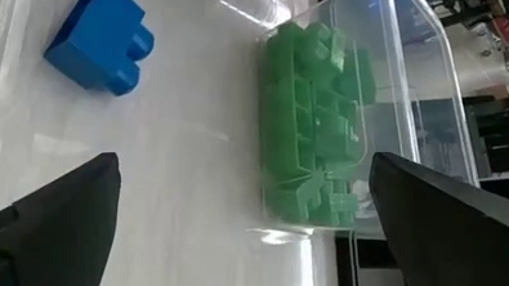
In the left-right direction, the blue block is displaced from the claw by 0.075 meters to the left.
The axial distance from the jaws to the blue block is 0.169 meters.
